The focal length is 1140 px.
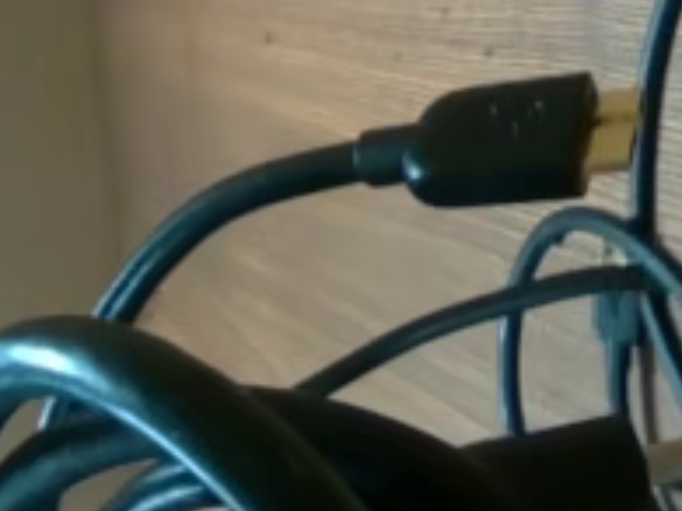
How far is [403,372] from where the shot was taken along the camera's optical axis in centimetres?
45.8

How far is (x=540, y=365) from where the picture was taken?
1.172 feet

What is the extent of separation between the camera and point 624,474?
0.104 meters

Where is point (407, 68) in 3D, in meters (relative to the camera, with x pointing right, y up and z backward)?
(0.026, 0.068, -0.415)

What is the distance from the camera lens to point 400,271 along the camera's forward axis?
448 millimetres

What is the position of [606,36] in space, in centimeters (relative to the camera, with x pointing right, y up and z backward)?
(7.2, 5.9, -30.0)

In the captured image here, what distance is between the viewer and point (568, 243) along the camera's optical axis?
1.079ft

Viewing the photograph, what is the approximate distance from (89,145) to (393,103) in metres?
0.539

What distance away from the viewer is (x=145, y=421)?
0.090 m

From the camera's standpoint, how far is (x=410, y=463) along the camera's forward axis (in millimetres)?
95

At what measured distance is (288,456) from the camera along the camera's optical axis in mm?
86

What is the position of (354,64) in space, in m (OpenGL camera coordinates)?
(0.007, 0.077, -0.459)

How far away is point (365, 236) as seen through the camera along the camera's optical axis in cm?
47.2
